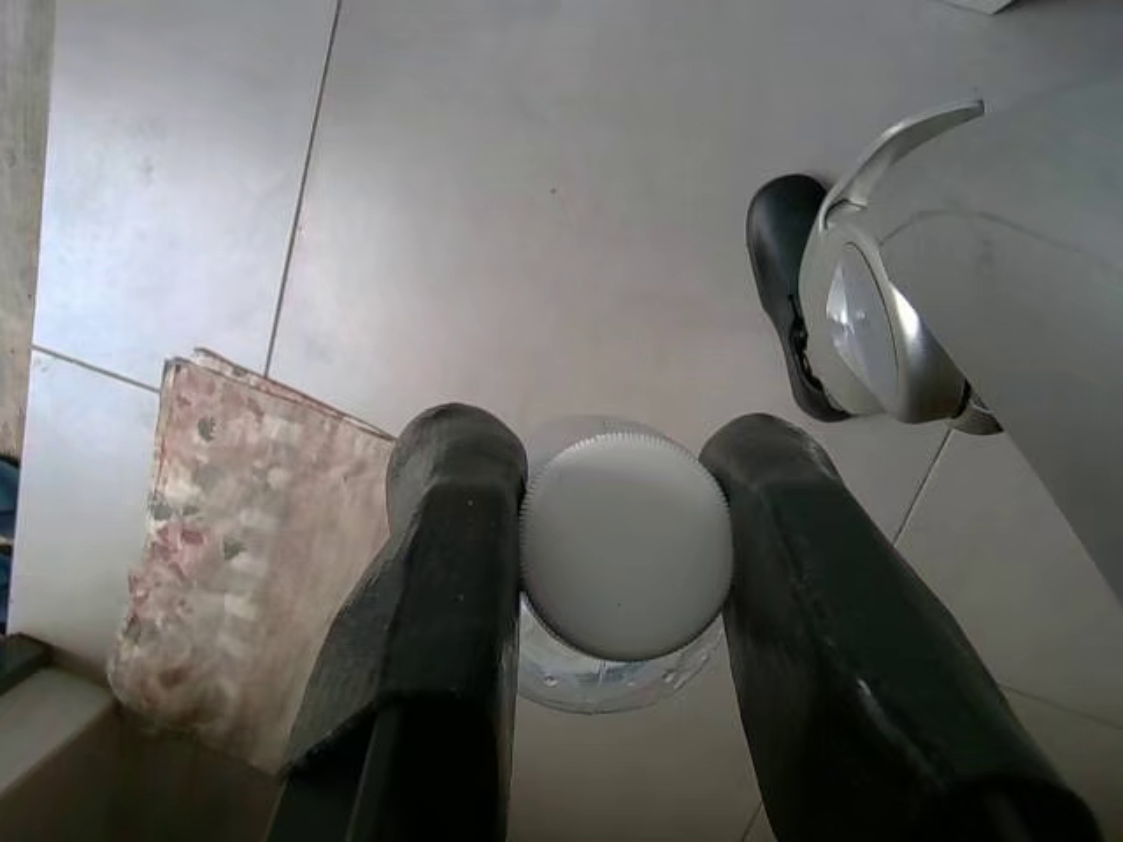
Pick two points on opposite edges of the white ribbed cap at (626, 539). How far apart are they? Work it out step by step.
Real span ≈ 2.6 cm
Opposite edges: (626, 432), (626, 660)
Span in pixels = 660 - 432 = 228 px
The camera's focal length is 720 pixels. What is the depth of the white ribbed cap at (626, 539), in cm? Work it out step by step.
Distance from the camera = focal length * real span / span in pixels = 720 * 2.6 / 228 = 8.2 cm
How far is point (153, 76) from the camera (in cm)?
59.4
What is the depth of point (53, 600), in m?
0.762
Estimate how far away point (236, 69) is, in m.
0.583
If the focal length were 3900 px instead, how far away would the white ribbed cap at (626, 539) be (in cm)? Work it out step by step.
Distance from the camera = focal length * real span / span in pixels = 3900 * 2.6 / 228 = 44.5 cm
